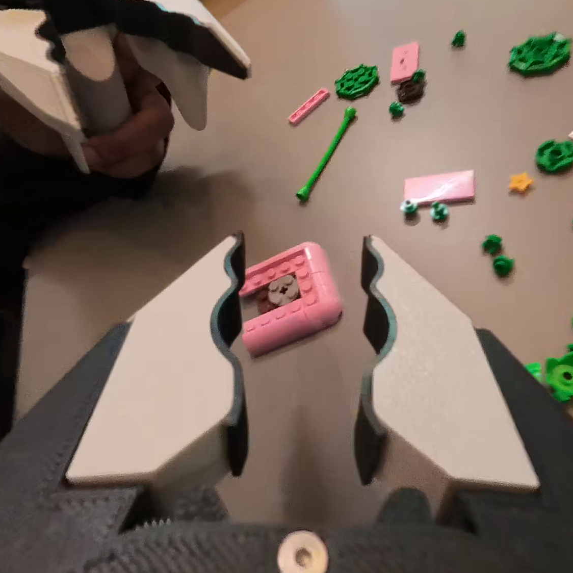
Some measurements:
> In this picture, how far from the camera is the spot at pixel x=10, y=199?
Depth: 0.299 meters.
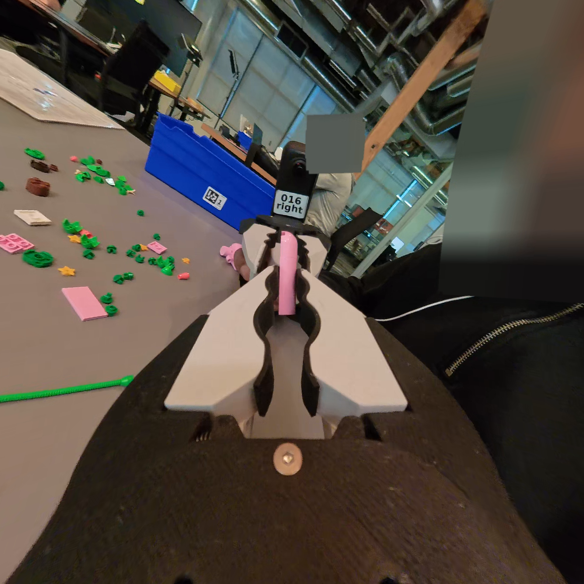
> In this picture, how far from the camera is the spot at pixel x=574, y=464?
Depth: 0.150 meters.
